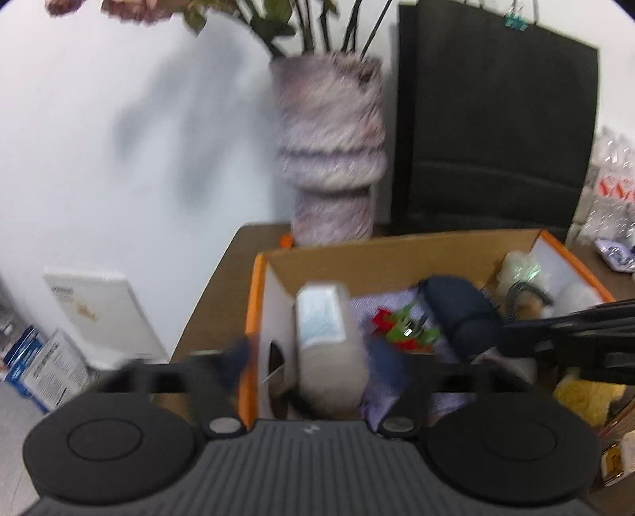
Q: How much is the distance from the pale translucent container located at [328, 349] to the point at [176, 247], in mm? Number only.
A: 456
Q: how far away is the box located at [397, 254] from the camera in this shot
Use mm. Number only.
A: 273
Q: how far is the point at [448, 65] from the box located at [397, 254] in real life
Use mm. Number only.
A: 207
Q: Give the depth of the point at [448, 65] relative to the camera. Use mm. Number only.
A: 229
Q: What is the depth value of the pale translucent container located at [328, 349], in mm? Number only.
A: 181
